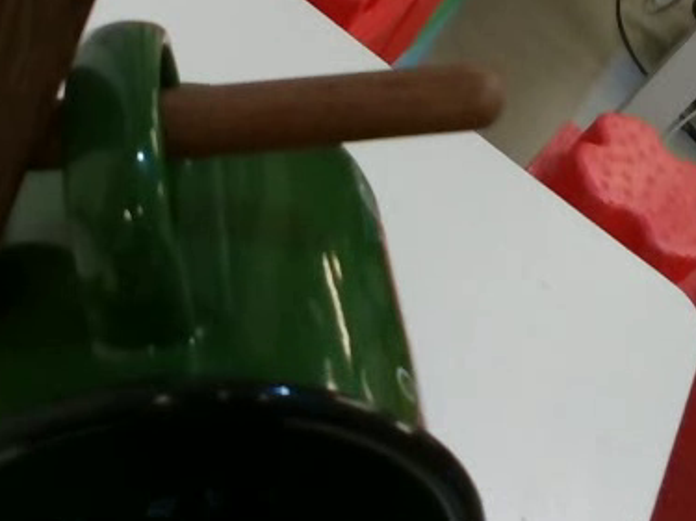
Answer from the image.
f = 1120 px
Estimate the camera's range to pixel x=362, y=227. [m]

Looks like 0.182 meters.

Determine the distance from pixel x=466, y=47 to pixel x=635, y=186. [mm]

It's about 945 millimeters.

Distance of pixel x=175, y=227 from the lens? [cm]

Estimated at 15.9 centimeters.

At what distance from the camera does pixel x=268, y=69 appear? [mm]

It's about 615 millimeters away.

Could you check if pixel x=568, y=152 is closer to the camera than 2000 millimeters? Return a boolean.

True

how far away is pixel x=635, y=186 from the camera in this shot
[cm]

Pixel x=635, y=186 sits about 78.1 centimeters away.

